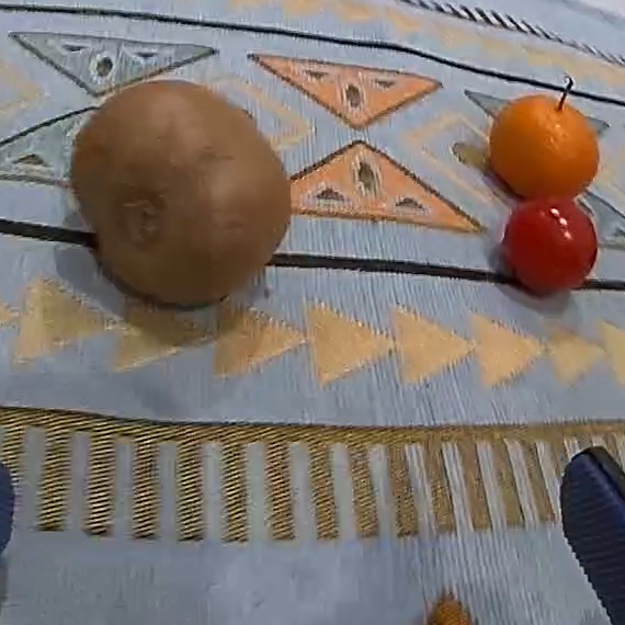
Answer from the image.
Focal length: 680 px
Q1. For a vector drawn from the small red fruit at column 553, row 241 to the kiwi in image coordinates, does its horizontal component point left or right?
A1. left

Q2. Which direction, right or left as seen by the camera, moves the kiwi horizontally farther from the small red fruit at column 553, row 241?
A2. left

